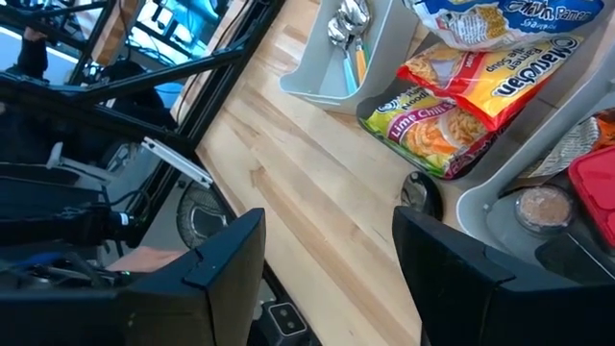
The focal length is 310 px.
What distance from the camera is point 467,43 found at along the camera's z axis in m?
0.26

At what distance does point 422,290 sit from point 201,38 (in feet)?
9.41

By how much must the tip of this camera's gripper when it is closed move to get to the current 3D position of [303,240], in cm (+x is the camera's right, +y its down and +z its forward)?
(-1.3, 8.1, 33.2)

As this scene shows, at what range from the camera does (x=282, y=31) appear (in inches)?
22.99

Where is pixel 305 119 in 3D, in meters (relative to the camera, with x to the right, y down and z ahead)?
(0.000, -0.080, 0.493)

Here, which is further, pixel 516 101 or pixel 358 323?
pixel 358 323

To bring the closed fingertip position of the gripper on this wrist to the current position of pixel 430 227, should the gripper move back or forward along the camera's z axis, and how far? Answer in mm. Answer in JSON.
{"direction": "back", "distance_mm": 23}

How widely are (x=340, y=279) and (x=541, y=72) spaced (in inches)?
11.71

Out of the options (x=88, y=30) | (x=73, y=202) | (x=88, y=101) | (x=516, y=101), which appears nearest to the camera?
(x=516, y=101)

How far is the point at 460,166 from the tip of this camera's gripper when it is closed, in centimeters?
20.6

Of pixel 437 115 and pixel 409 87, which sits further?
pixel 409 87

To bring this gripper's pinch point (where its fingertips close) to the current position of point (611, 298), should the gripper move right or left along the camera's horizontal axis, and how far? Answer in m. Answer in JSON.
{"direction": "right", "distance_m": 0.028}

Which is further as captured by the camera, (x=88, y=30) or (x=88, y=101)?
(x=88, y=30)

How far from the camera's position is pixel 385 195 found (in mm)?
381

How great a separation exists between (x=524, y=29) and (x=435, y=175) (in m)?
0.13

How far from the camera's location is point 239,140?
1.924 ft

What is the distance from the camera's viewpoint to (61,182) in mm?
2765

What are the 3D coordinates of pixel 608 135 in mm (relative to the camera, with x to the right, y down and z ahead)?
(235, -27, 239)

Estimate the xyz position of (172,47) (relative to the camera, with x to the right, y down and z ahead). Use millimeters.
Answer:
(-1065, -986, 2493)

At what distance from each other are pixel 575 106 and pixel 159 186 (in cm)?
73.1

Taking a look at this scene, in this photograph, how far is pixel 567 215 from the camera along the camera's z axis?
0.737 ft

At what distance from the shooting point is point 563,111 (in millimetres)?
253

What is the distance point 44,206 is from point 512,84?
3244 millimetres

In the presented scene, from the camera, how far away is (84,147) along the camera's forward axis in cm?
184.0

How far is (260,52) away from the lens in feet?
2.00

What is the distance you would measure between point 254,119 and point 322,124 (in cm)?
16.0

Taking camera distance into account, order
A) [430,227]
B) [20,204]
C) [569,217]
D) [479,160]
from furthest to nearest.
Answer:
[20,204] → [479,160] → [569,217] → [430,227]
